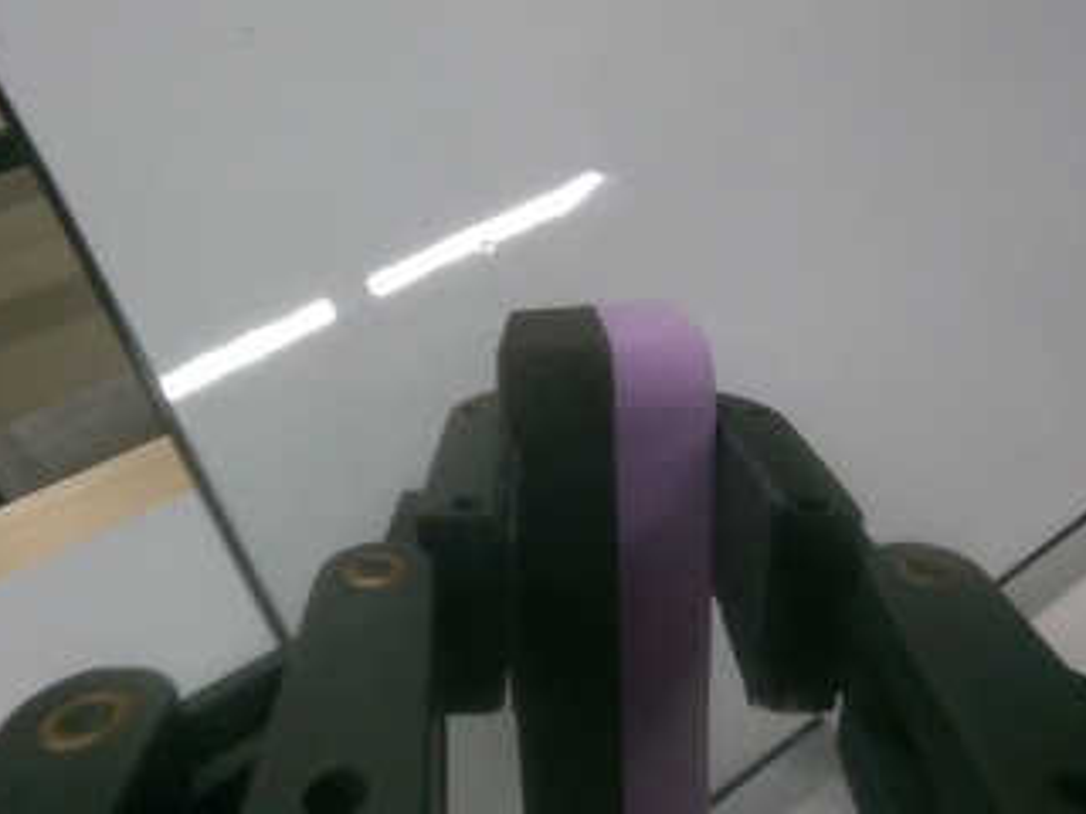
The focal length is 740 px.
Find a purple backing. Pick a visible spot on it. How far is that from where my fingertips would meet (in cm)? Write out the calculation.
Where the fingertips would meet: pixel (602, 456), depth ~ 11.4 cm
Purple backing: pixel (656, 340), depth ~ 9.4 cm
Ahead = object depth - fingertip depth = 9.4 - 11.4 = -2.0 cm
Right of the fingertips ~ 0.5 cm
Down from the fingertips ~ -1.6 cm
Straight-line distance = sqrt(ahead**2 + right**2 + down**2) = sqrt((-2.0)**2 + 0.5**2 + (-1.6)**2) = 2.6 cm
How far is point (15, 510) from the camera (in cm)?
43.5
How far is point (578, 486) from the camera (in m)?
0.092
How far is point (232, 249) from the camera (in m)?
0.185
